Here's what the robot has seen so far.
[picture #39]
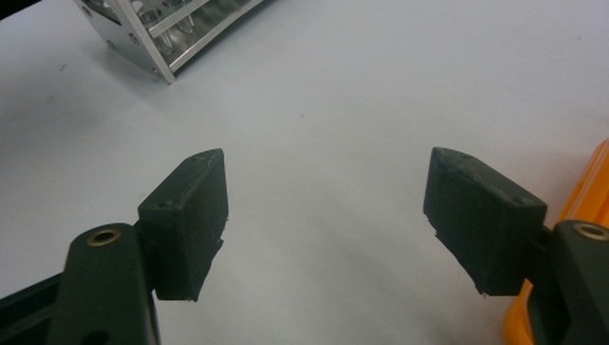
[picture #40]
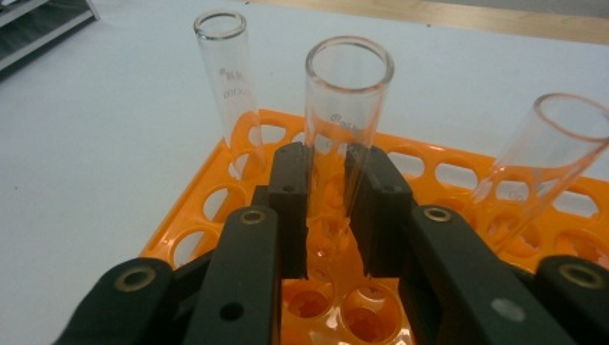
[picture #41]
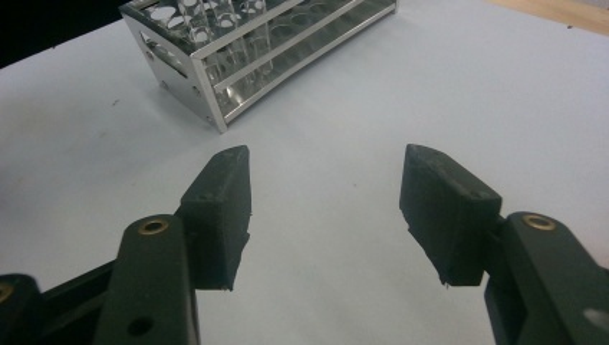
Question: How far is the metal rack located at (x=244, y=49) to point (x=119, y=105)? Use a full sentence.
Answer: A string stretched from the metal rack located at (x=244, y=49) to point (x=119, y=105) would measure 14.2cm.

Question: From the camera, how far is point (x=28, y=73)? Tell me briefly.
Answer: The estimated depth of point (x=28, y=73) from the camera is 32.9cm.

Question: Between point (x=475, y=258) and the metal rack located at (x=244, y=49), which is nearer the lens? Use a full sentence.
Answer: The metal rack located at (x=244, y=49) and point (x=475, y=258) differ in depth, and the closer of them is point (x=475, y=258).

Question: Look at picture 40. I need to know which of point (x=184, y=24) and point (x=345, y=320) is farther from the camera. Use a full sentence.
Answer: Between point (x=184, y=24) and point (x=345, y=320), the one lying at greater depth is point (x=184, y=24).

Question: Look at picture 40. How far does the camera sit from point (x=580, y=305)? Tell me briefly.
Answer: Looking through the camera, point (x=580, y=305) is about 5.0cm away.

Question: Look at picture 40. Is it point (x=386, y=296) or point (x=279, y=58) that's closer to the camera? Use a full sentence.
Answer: Between point (x=386, y=296) and point (x=279, y=58), the lens is nearest to point (x=386, y=296).

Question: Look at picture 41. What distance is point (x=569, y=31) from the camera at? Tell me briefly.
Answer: Point (x=569, y=31) appears at a camera distance of 30.0cm.

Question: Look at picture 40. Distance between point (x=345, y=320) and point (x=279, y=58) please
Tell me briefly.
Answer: Straight-line distance, point (x=345, y=320) to point (x=279, y=58): 24.0cm.

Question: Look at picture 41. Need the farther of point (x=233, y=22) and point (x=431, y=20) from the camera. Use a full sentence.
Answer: Ranking point (x=233, y=22) and point (x=431, y=20) by depth, the farther comes out as point (x=431, y=20).

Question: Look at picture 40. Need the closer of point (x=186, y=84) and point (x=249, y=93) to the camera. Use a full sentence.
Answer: The nearer to the camera, of point (x=186, y=84) and point (x=249, y=93), is point (x=249, y=93).

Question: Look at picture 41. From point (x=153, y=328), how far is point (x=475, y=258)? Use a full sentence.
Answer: The direct distance between point (x=153, y=328) and point (x=475, y=258) works out to 7.1cm.

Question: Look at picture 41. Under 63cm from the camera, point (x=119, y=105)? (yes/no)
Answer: yes

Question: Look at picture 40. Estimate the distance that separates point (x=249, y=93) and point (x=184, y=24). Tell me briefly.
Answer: The distance from point (x=249, y=93) to point (x=184, y=24) is 27.4cm.

